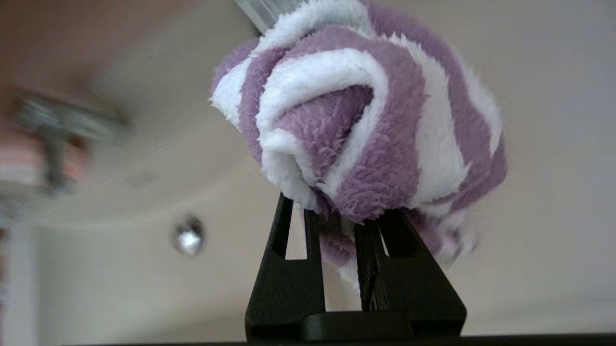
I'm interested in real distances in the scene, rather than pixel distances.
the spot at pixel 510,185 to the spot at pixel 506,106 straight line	0.092 m
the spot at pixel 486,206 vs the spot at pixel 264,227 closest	the spot at pixel 486,206
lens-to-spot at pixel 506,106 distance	0.354 m
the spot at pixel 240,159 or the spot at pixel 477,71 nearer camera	the spot at pixel 477,71
